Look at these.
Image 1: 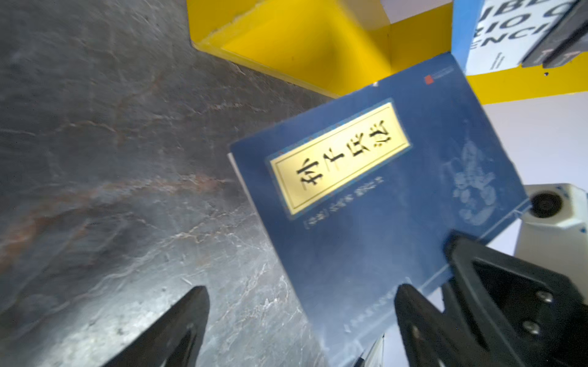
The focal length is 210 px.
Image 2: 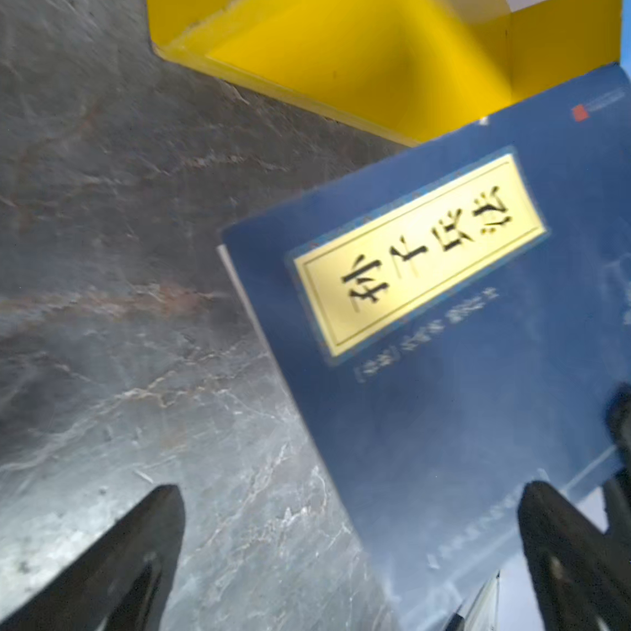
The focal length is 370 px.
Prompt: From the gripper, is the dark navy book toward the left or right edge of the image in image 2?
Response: Right

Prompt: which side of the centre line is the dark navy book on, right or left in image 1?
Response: Right

